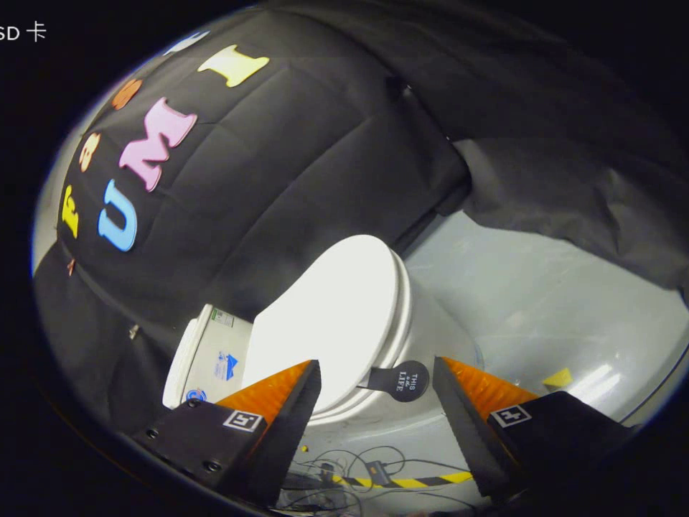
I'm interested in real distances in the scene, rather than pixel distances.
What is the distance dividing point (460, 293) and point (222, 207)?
100.7 cm

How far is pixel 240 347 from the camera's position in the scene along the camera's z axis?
0.554 meters

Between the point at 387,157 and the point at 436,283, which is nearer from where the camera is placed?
the point at 387,157

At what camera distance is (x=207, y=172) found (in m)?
0.673

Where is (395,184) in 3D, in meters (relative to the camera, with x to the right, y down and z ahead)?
(0.196, -0.340, 0.860)

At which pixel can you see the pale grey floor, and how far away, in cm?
[558,309], 47.4 cm

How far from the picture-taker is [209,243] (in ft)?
2.764

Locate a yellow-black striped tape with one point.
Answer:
(414,482)

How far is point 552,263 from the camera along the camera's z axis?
0.572 m

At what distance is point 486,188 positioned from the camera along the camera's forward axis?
861 millimetres

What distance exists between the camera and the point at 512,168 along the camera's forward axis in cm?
64.0

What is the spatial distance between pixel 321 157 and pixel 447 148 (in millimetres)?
534

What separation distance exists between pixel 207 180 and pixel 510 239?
123.9 cm

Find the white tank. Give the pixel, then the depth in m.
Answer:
(207,355), 0.457 m

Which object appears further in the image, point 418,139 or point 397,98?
point 418,139

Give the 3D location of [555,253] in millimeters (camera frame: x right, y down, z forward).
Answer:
(766, -25, 579)

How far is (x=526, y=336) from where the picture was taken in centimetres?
51.5

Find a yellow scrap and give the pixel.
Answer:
[558, 378]

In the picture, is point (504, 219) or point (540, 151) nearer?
point (540, 151)

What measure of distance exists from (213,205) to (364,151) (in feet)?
1.994

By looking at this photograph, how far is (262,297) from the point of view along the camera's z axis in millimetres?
1064
